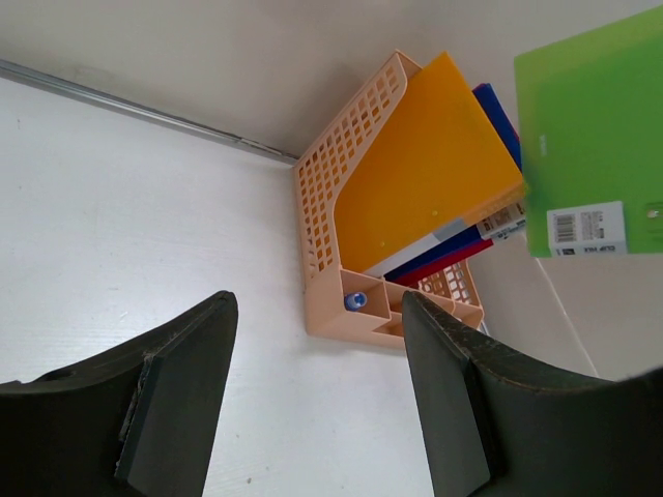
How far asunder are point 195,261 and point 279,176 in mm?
251

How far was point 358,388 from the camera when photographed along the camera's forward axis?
1.910 feet

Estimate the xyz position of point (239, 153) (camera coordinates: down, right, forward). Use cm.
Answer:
(-16.8, -15.8, 67.6)

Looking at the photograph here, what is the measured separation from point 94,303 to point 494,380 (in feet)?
1.484

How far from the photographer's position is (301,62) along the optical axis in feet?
1.990

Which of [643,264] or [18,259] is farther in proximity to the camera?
[643,264]

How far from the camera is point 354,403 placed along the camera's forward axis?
22.26 inches

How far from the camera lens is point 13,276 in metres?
0.389

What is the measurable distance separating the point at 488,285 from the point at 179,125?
725mm

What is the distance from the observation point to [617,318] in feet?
2.402

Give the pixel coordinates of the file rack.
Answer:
(329, 202)

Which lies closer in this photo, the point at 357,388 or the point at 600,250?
the point at 600,250

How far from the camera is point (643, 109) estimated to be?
1.361ft

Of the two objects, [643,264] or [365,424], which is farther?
[643,264]

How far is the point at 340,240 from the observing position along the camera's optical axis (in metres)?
0.620

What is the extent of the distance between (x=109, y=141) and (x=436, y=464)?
57.4cm

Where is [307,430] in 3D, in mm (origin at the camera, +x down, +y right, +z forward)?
(218, -34, 500)

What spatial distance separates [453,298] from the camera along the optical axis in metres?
0.682
